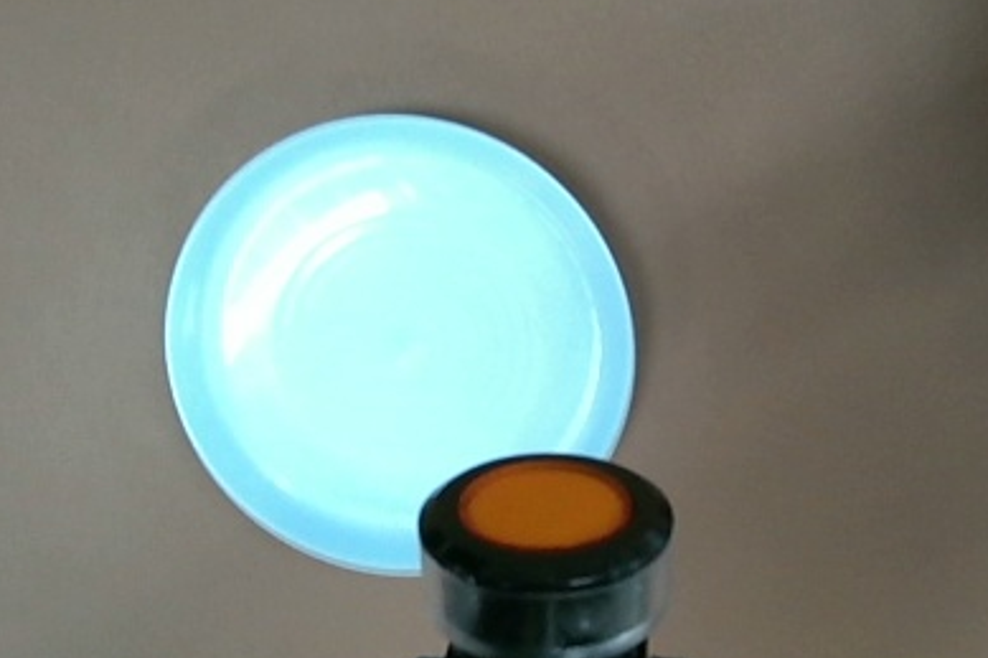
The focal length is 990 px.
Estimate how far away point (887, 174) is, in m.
0.400
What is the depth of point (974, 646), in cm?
45.3
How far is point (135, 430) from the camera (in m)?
0.409
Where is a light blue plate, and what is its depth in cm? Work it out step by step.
Pixel: (400, 303)
Edges: (195, 450), (583, 212)
Apparent size = √((583 − 195)² + (450 − 212)²) = 455 px
Actual size ≈ 18.2 cm
Depth = focal length × actual size / apparent size = 990 × 18.2 / 455 = 39.6 cm
